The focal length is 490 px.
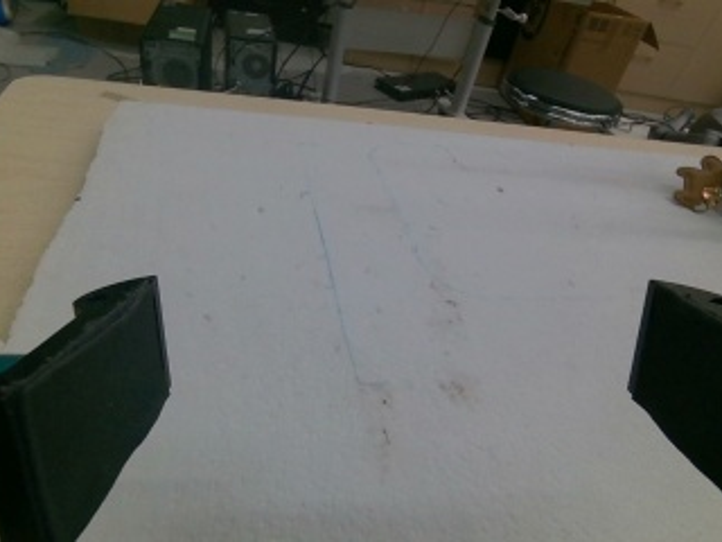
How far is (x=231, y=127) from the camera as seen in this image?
358 mm

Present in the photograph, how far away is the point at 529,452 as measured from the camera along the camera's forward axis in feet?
0.644

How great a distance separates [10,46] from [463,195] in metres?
2.283

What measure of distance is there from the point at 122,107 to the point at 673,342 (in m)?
0.373

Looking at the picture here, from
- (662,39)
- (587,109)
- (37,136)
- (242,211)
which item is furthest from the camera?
(662,39)

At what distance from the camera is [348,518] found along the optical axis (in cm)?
16.3

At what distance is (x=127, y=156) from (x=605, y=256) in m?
0.313

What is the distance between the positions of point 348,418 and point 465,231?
0.535 ft

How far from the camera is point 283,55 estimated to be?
182.0 centimetres

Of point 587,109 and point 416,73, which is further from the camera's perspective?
point 416,73

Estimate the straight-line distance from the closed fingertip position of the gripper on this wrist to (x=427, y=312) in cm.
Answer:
13.7

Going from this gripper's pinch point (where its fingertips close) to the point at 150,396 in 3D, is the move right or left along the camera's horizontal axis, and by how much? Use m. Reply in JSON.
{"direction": "left", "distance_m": 0.043}

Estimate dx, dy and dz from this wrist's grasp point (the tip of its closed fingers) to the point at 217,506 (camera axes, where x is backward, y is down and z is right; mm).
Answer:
(-44, 69, -54)

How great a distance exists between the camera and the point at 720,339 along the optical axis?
0.249 feet

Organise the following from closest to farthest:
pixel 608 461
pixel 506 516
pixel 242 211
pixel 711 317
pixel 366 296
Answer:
pixel 711 317 → pixel 506 516 → pixel 608 461 → pixel 366 296 → pixel 242 211

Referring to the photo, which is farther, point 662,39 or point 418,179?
point 662,39

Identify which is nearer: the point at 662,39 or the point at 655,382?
the point at 655,382

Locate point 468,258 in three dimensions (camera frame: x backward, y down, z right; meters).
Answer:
(-0.290, -0.007, 0.063)

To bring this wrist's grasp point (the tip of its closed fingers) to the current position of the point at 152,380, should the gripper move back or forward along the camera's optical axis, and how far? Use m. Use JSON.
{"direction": "back", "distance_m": 0.029}

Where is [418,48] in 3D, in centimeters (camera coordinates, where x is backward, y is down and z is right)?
(-208.3, -94.6, 24.4)

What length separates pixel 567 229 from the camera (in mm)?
340

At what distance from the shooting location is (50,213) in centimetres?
27.8

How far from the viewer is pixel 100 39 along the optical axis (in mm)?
2109

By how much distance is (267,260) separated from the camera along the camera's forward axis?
254 millimetres

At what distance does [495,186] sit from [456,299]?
0.467 feet

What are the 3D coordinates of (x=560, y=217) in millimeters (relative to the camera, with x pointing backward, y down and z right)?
(-351, -38, 142)

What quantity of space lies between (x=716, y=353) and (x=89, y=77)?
2.169 metres
